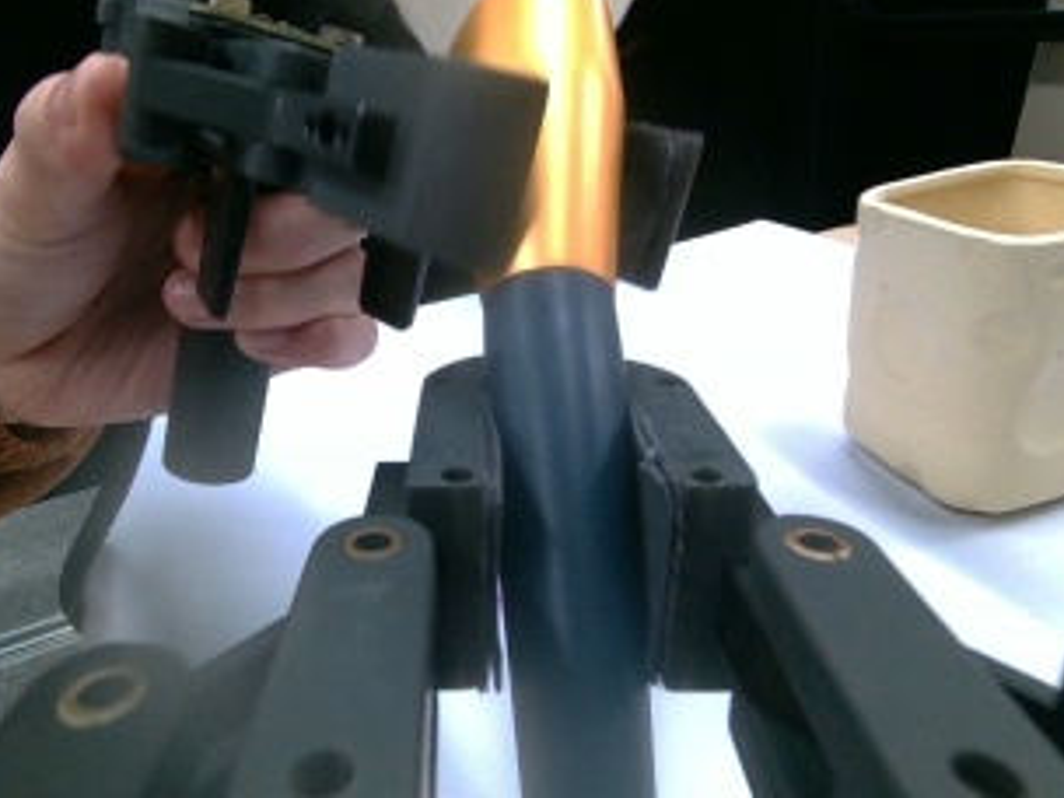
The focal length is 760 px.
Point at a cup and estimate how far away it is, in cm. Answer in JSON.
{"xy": [1027, 257], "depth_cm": 22.8}
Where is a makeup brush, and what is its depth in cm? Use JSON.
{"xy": [561, 481], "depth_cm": 8.2}
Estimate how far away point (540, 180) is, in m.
0.093
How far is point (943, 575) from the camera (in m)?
0.256
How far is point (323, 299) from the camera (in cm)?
19.3
